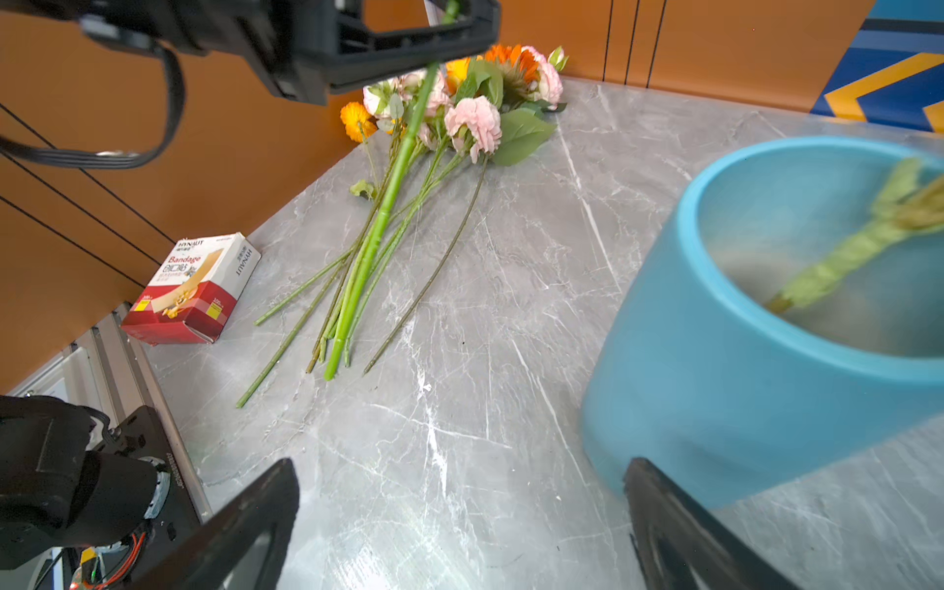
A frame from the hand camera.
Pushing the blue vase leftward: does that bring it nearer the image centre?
Yes
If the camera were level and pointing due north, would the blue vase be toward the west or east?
East
